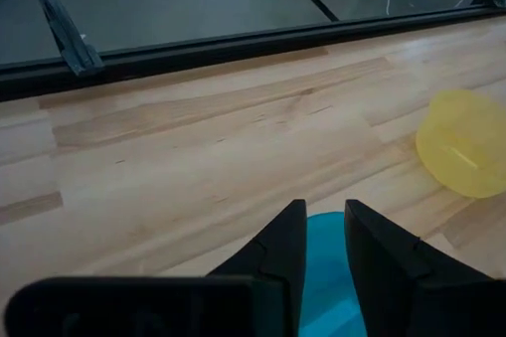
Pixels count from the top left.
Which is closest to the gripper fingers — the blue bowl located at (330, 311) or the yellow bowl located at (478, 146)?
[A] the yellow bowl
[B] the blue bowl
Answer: [B] the blue bowl
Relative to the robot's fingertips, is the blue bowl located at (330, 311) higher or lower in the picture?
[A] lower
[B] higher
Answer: [A] lower
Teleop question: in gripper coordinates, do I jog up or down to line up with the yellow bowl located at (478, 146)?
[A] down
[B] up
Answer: [A] down
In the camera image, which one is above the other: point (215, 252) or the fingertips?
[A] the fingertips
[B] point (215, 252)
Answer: [A] the fingertips
